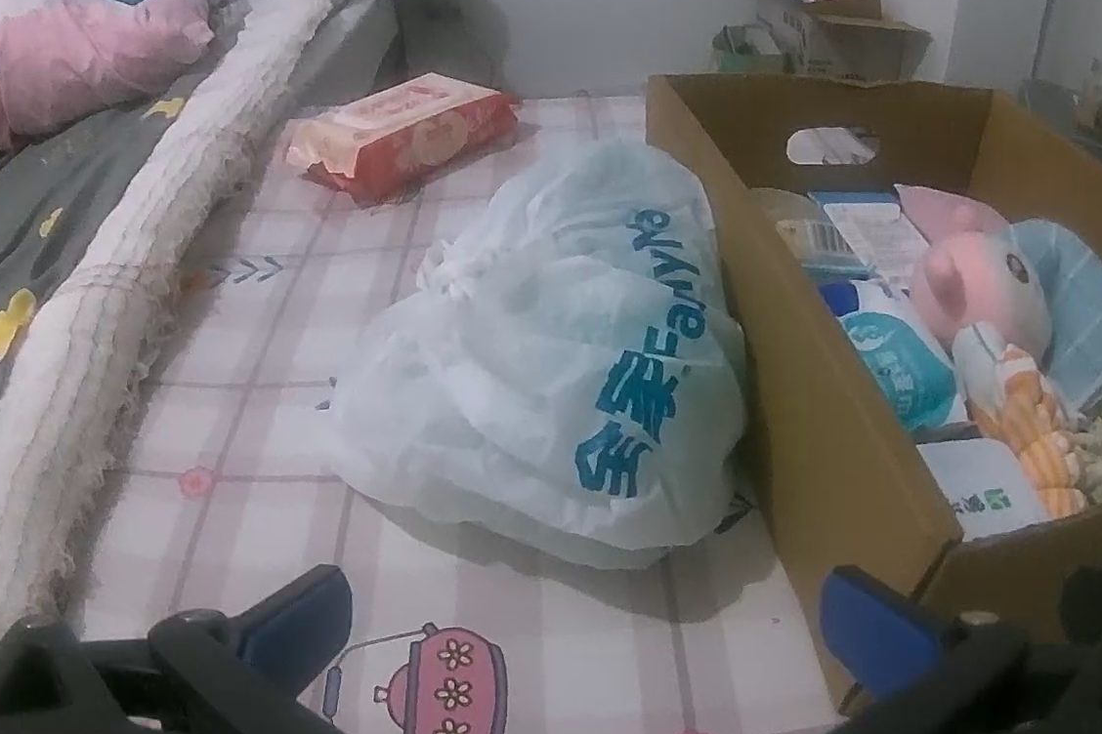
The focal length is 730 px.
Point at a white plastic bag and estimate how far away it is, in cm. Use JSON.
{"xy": [571, 362], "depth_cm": 26.3}
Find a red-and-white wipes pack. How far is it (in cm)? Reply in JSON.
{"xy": [404, 133], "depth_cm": 57.2}
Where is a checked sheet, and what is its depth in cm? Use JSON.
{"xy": [268, 421], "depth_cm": 39.0}
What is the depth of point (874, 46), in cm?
159.1
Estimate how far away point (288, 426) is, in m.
0.387
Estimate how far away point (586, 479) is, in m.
0.259
